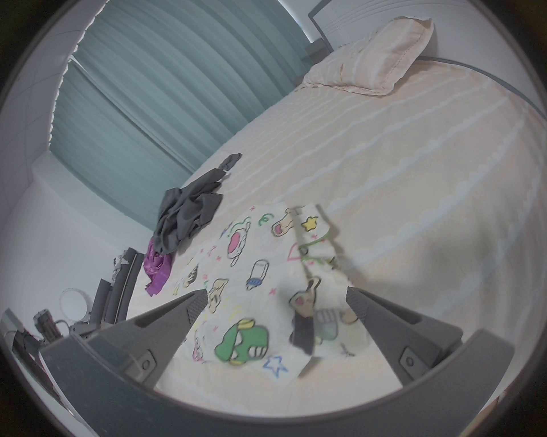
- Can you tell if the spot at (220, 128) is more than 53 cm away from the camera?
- yes
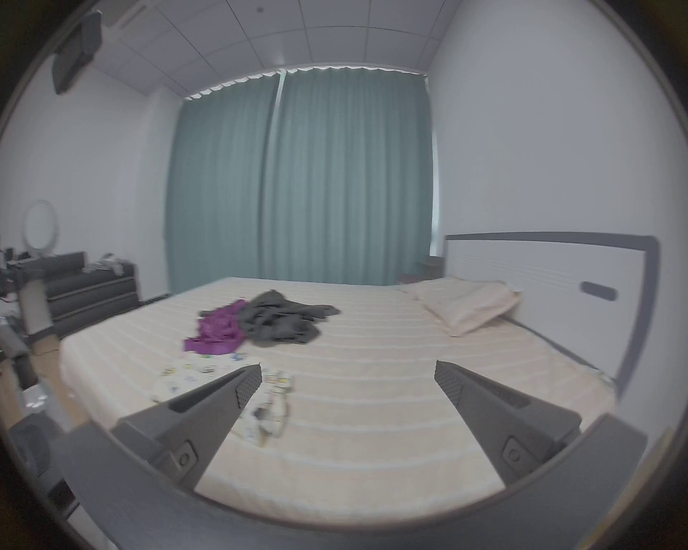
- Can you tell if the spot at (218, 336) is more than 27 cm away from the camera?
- yes
